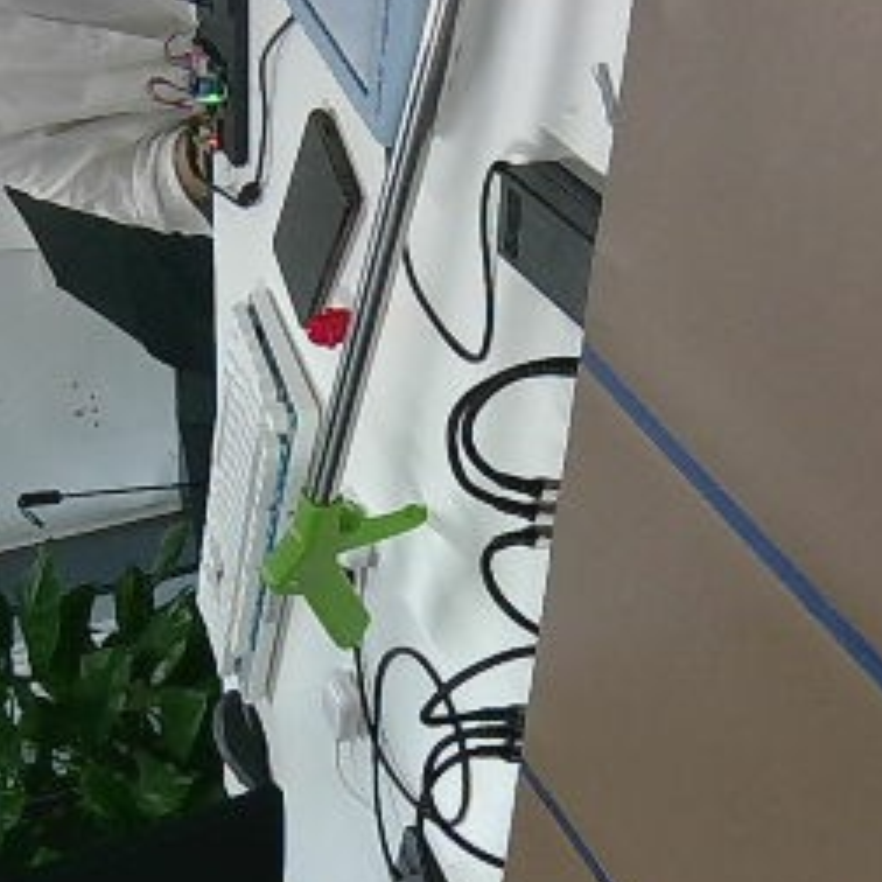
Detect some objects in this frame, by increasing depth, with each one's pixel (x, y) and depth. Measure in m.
- black power adapter: [547, 215]; 0.744 m
- green plastic clamp: [306, 561]; 0.981 m
- black smartphone: [323, 197]; 1.050 m
- white keyboard: [267, 407]; 1.201 m

